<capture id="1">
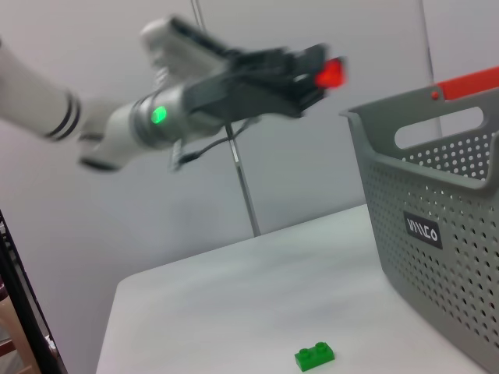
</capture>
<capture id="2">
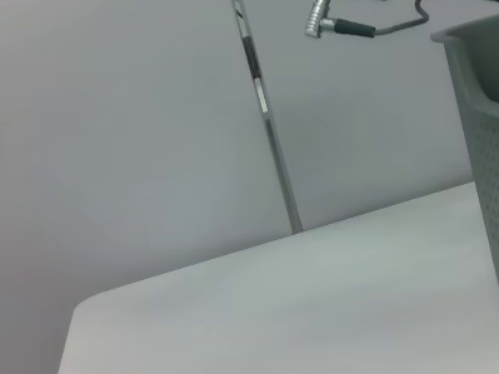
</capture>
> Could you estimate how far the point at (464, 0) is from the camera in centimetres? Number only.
76.7
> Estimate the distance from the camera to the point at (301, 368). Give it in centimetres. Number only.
53.3
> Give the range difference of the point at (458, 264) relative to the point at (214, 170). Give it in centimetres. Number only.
-17.2
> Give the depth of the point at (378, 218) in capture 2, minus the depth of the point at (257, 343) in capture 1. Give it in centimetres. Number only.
29.9
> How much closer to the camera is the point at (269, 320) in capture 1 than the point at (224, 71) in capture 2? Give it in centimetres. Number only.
24.6
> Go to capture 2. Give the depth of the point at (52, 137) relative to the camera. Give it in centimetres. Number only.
77.4
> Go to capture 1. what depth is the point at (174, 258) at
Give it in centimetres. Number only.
80.6
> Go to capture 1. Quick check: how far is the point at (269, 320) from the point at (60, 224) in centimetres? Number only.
42.7
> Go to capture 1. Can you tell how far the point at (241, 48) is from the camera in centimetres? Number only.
73.9
